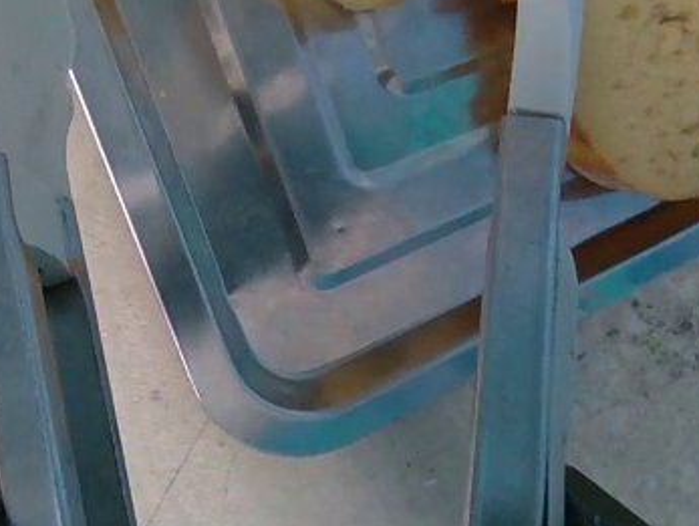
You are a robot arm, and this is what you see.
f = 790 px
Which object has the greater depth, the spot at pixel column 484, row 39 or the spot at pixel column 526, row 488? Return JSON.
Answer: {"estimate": "spot at pixel column 484, row 39"}
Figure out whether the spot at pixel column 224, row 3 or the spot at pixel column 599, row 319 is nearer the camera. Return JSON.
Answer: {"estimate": "spot at pixel column 224, row 3"}
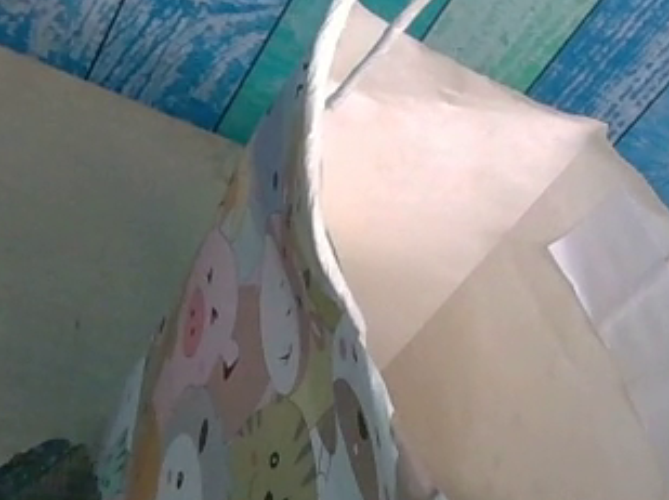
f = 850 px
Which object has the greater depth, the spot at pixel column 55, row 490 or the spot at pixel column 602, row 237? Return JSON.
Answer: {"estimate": "spot at pixel column 602, row 237"}
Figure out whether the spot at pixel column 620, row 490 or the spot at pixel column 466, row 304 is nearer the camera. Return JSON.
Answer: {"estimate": "spot at pixel column 620, row 490"}
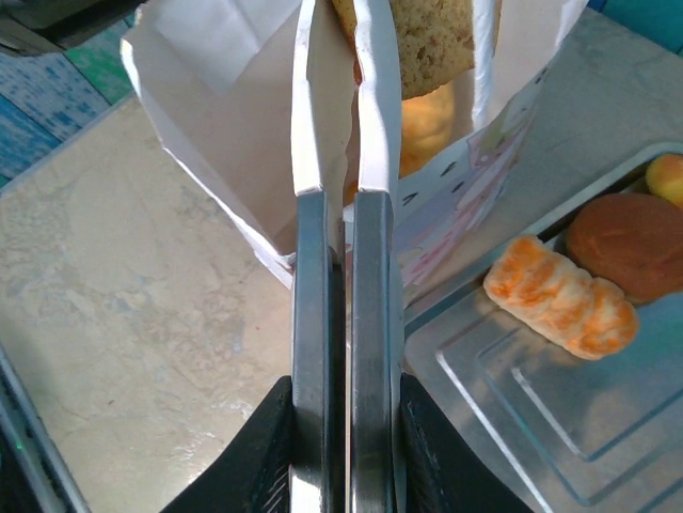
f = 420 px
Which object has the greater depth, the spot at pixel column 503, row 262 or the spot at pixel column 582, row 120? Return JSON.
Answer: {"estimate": "spot at pixel column 582, row 120"}
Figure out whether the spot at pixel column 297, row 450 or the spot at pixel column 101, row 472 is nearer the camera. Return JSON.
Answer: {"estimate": "spot at pixel column 297, row 450"}
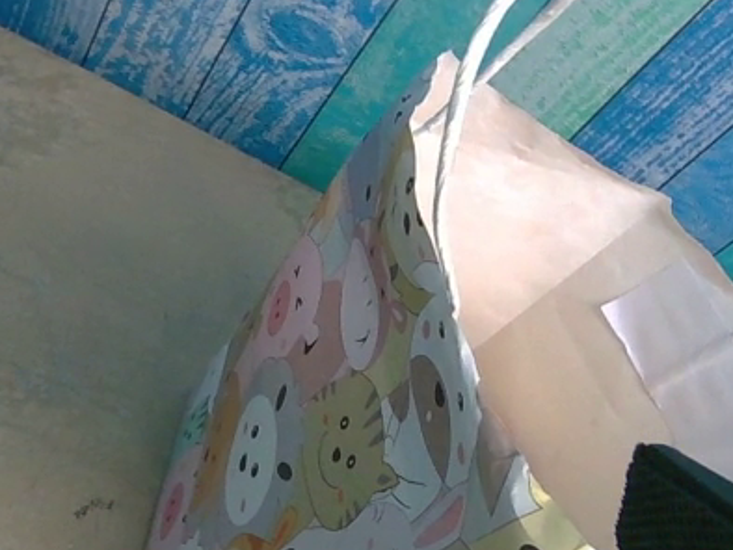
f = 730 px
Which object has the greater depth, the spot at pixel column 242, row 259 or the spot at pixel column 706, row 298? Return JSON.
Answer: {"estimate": "spot at pixel column 242, row 259"}
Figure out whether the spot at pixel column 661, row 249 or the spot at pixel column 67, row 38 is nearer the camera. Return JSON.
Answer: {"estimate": "spot at pixel column 661, row 249"}
